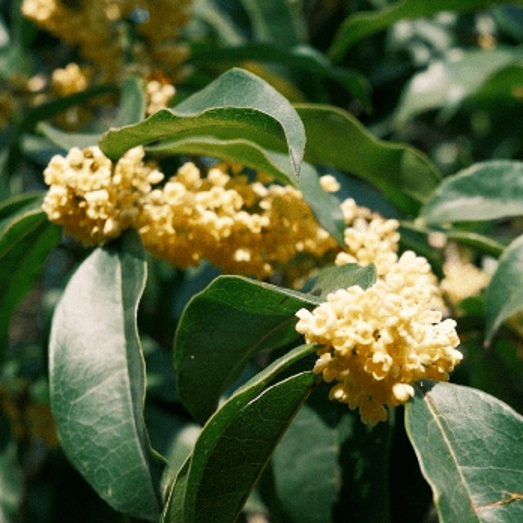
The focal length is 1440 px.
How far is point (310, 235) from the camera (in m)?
0.423
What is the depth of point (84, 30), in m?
0.521
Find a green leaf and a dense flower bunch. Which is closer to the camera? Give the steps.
Green leaf: pixel (104, 379), depth ≈ 37.7 cm
Dense flower bunch: pixel (380, 323), depth ≈ 34.1 cm
Depths: 34.1 < 37.7
Closer: dense flower bunch
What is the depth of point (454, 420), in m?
0.351
